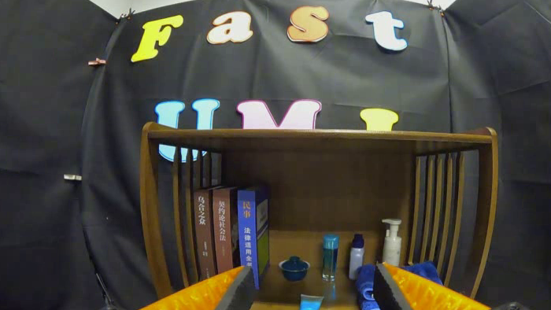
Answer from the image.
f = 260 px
Please report the distance between the lens and the surface at (438, 192).
48 centimeters
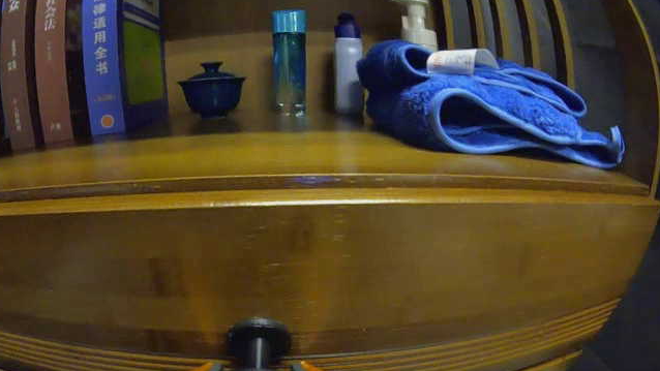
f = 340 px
Please report the distance between the lens and the black drawer knob seen at (259, 341).
12 centimeters
